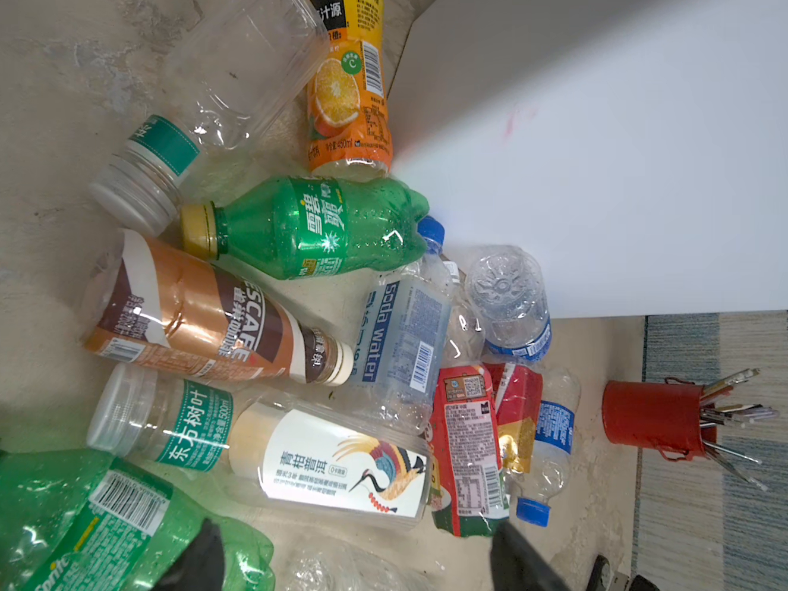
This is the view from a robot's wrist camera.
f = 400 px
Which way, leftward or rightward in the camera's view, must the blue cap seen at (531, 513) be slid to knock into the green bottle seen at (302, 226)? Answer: Leftward.
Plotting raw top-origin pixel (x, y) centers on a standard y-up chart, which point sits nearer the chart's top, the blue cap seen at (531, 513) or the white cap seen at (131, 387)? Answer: The blue cap.
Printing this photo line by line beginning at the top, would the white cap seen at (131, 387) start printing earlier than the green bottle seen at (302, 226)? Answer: No.
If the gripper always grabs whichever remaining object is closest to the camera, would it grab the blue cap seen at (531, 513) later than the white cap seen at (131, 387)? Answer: Yes.
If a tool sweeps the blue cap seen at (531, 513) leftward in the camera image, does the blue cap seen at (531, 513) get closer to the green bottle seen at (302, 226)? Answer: Yes.
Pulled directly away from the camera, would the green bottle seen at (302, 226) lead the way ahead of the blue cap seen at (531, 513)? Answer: No.
